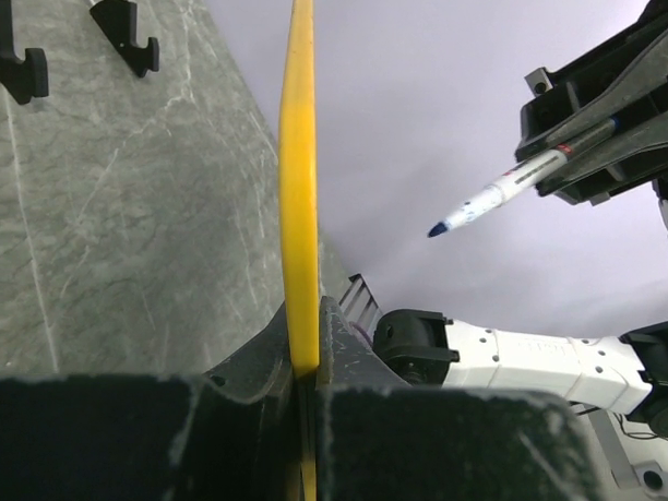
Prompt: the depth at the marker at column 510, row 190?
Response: about 15.8 centimeters

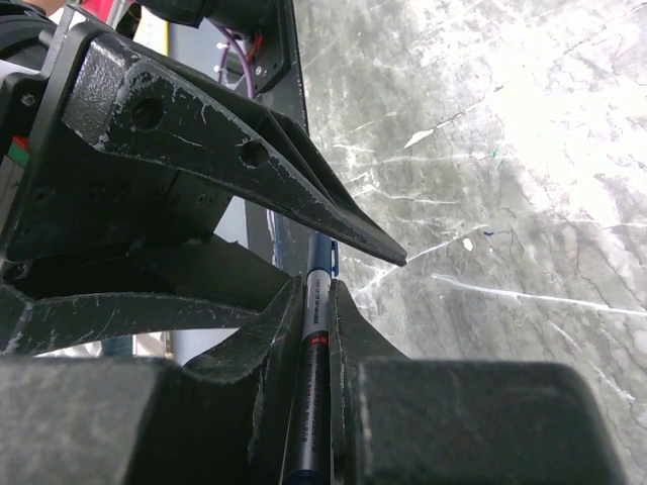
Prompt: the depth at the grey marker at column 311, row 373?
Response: about 11.1 centimeters

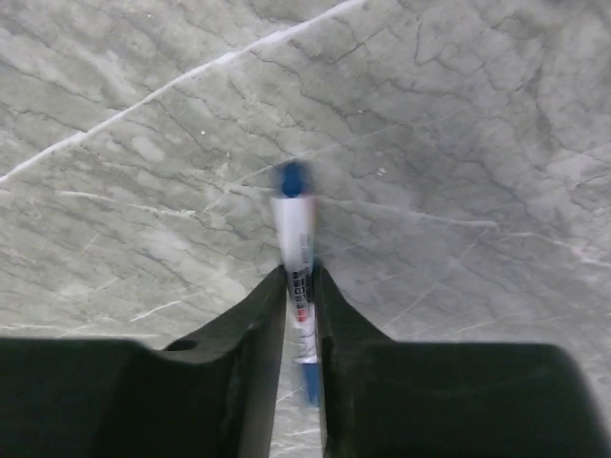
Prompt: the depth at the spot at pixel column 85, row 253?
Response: about 14.5 centimeters

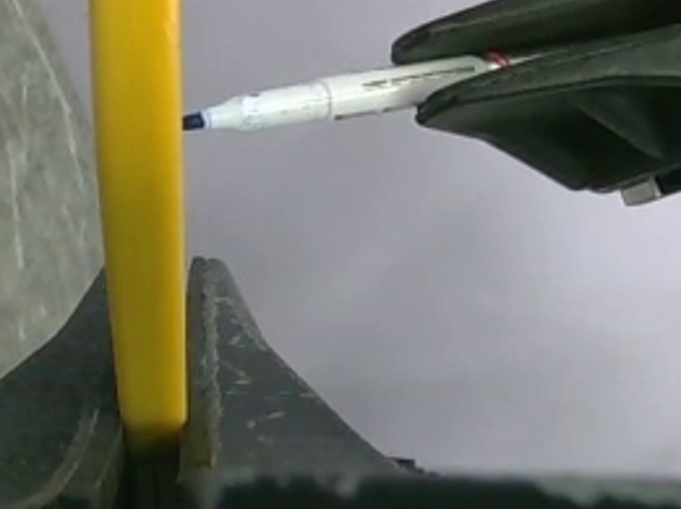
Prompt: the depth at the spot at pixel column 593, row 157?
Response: about 27.6 centimeters

